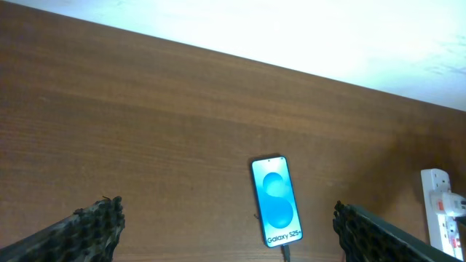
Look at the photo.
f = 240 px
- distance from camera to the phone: 43.2 cm
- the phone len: 15.7 cm
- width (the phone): 7.3 cm
